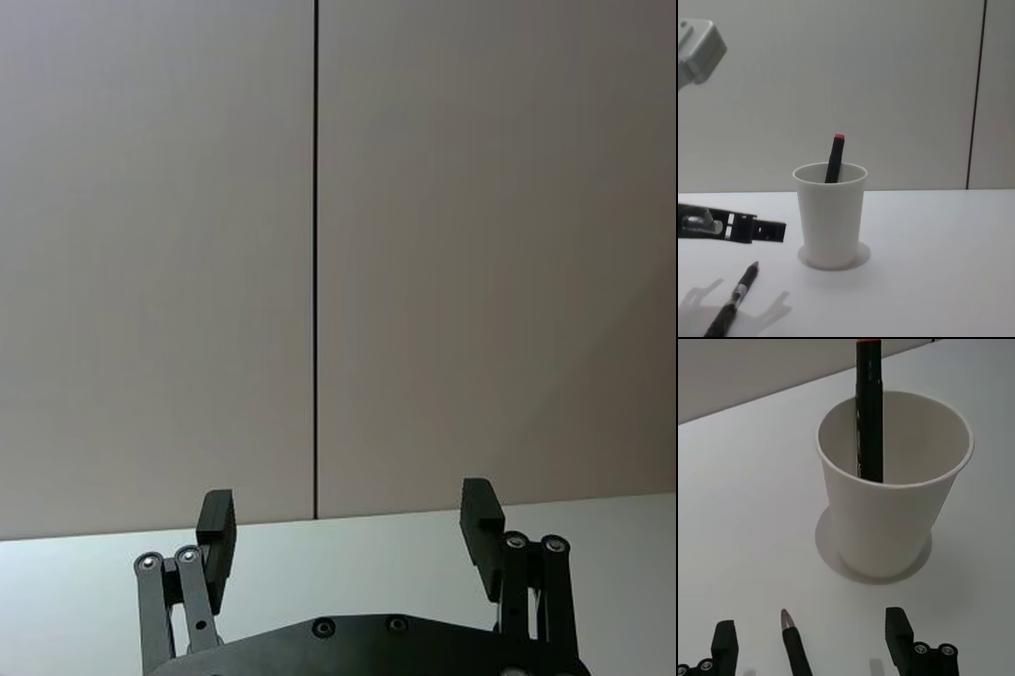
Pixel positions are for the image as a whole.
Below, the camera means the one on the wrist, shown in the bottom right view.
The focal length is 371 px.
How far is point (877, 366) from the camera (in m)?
0.219
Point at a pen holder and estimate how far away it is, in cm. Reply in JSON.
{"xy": [893, 505], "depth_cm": 19.9}
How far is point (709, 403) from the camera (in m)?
0.433
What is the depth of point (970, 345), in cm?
49.4
